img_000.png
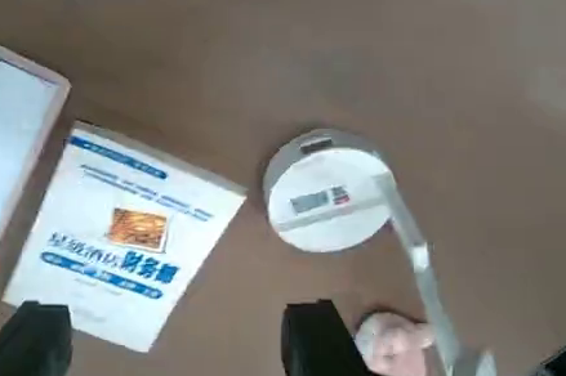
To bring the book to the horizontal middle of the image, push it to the right.
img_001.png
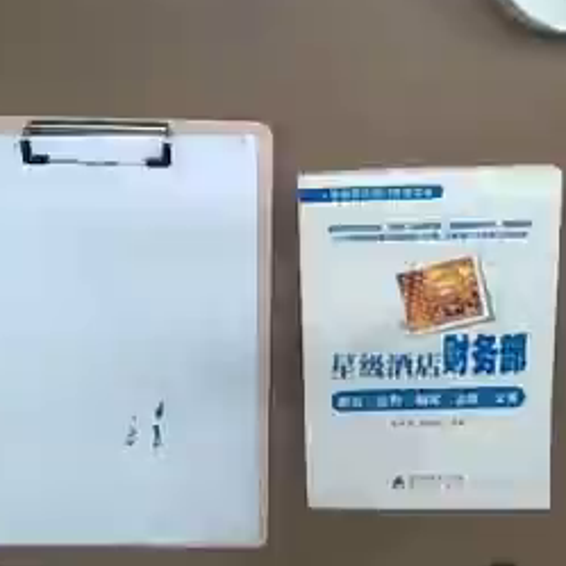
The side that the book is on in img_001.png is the right.
